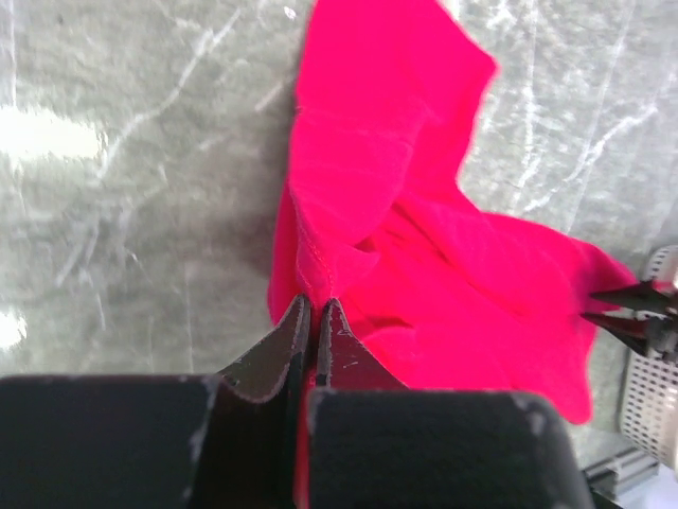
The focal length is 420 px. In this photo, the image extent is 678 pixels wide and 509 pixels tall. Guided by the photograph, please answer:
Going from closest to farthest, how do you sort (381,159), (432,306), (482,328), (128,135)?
(128,135)
(381,159)
(432,306)
(482,328)

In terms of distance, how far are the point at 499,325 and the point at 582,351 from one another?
0.574 ft

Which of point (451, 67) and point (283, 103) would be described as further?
point (451, 67)

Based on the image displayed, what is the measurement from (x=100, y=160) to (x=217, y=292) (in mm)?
100

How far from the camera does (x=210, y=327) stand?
10.39 inches

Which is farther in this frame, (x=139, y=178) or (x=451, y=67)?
(x=451, y=67)

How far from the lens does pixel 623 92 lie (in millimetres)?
498

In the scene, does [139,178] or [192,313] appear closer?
[139,178]

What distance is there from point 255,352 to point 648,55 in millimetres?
653

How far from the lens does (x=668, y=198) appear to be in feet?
2.01

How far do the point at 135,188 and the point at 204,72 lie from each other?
0.08 metres

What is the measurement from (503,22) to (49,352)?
0.43 meters

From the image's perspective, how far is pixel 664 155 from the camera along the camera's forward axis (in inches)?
23.03

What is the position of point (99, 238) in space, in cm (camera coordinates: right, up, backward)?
(-12.9, 1.0, -22.3)

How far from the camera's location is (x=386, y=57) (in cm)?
30.1

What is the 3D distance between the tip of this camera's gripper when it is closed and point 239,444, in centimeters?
10.3

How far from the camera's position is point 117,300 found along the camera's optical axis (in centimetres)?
23.3

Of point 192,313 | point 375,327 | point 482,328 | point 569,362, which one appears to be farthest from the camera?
point 569,362

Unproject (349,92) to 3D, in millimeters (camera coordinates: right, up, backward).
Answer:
(8, 114, -288)

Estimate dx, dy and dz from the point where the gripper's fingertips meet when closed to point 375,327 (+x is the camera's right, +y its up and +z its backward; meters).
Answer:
(0.036, -0.037, -0.174)

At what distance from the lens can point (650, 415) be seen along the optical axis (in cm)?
57.6

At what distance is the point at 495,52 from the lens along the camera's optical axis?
1.206ft

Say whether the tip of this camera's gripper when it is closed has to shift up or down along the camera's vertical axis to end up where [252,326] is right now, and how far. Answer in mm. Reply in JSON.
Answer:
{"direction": "down", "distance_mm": 29}

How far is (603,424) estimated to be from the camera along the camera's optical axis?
1.979ft

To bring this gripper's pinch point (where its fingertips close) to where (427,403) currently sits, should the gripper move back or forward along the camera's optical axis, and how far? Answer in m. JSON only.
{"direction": "back", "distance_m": 0.117}

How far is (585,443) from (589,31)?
20.99 inches

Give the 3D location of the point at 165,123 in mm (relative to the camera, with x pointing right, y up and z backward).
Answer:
(-97, 75, -233)
